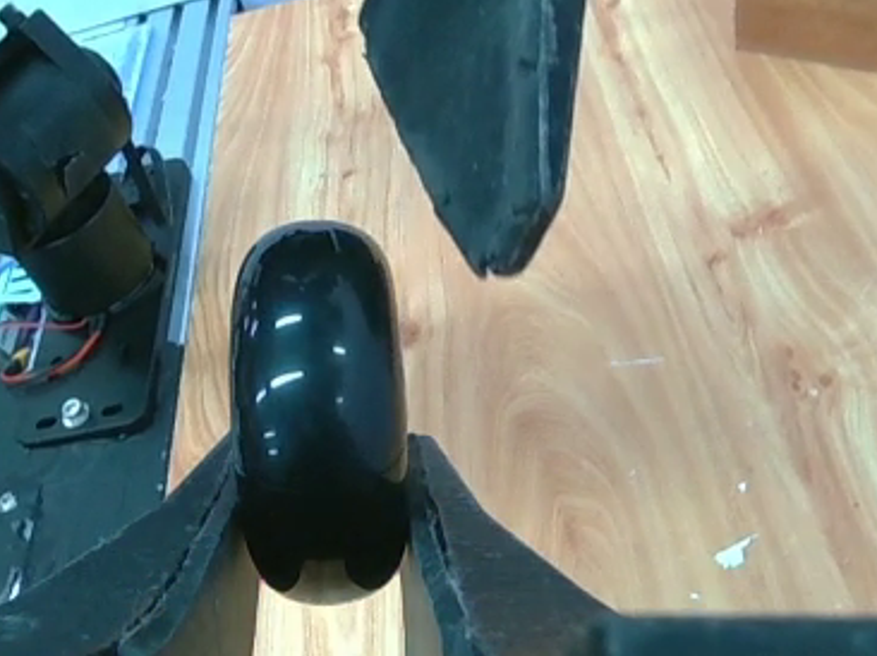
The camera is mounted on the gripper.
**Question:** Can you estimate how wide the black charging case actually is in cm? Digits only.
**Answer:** 2.0

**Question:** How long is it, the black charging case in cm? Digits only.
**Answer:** 4.2

